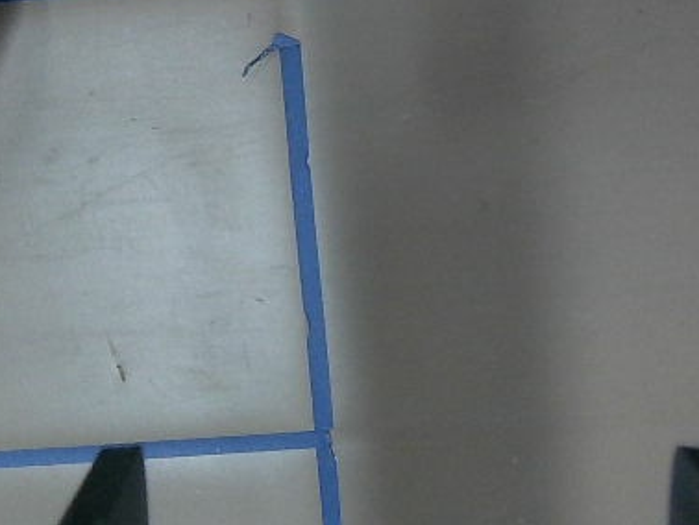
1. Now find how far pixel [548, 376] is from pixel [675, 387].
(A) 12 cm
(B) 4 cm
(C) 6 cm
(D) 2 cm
C
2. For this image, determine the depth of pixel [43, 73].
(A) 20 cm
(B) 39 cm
B
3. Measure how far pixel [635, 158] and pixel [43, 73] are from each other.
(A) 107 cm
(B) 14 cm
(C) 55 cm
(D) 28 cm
D
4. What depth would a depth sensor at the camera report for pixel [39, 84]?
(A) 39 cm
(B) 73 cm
A
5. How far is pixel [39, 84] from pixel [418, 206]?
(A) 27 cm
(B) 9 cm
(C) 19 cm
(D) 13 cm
C
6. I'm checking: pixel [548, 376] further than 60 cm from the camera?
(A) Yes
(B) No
B
